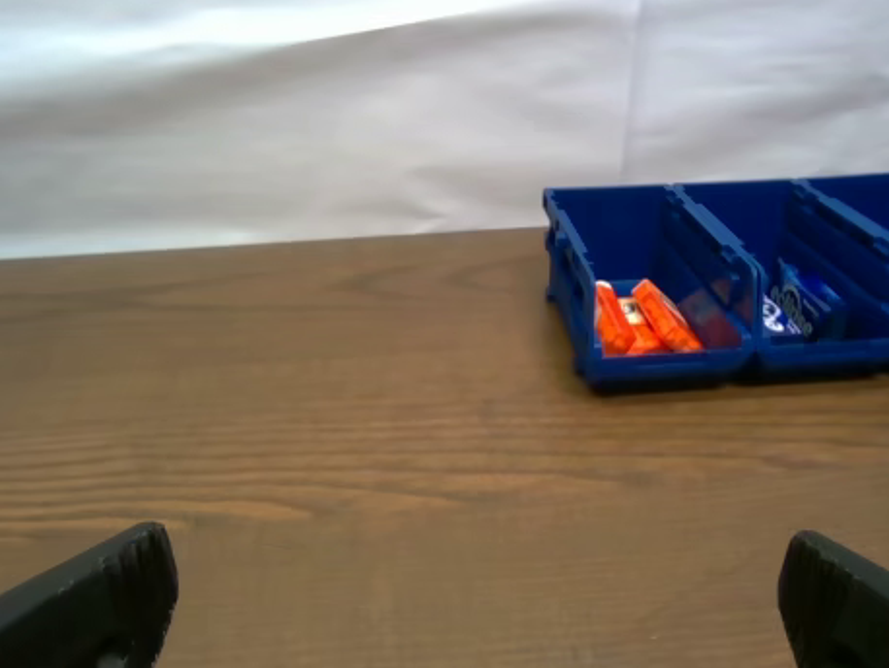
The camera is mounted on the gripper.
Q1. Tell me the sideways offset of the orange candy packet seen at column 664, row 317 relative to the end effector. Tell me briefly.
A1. 4.4 inches to the right.

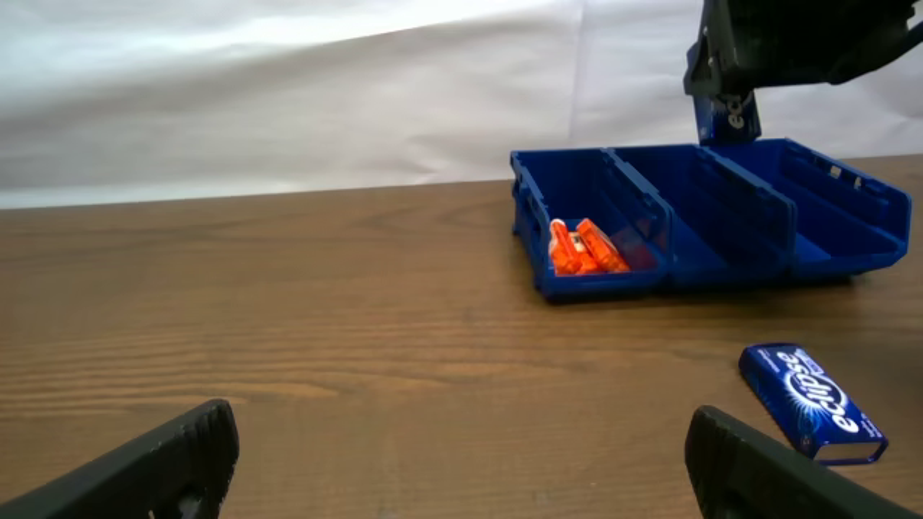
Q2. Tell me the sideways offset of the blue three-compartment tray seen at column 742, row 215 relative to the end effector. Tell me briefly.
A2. 9.3 inches to the right.

